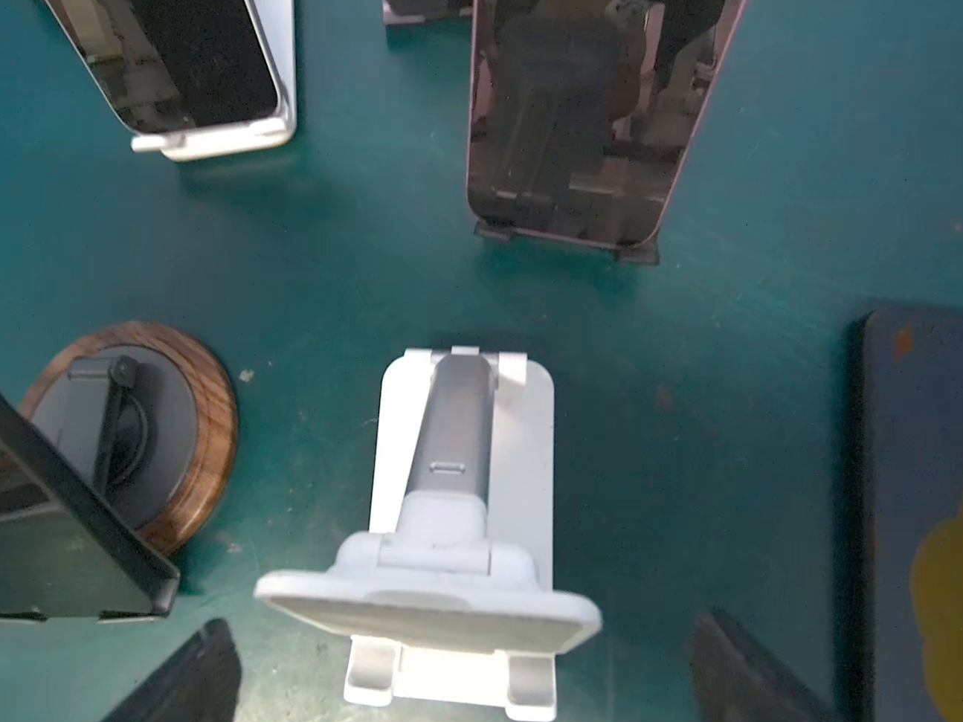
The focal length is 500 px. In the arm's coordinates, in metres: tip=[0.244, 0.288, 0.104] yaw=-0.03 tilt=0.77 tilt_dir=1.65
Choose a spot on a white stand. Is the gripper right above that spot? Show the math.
White stand: pixel (170, 143)
Spot straight below the gripper: (475, 583)
Gap right in the picture ~ -0.131 m
Gap up in the picture ~ 0.171 m
Picture right, in the arm's axes = (cos(yaw), sin(yaw)) = (cos(-0.03), sin(-0.03)) = (1.000, -0.030)
Picture up, in the arm's axes = (-sin(yaw), cos(yaw)) = (0.030, 1.000)
Move = gap right * picture right + gap up * picture up = -0.131 * (1.000, -0.030) + 0.171 * (0.030, 1.000) = (-0.126, 0.175) m
Target = tip + move = (0.244, 0.288) + (-0.126, 0.175) = (0.118, 0.463) m
Distance to move = sqrt((-0.126)**2 + 0.175**2) = 0.216 m
Lined up (within 0.02 m)? 0.216 >= 0.02, so no
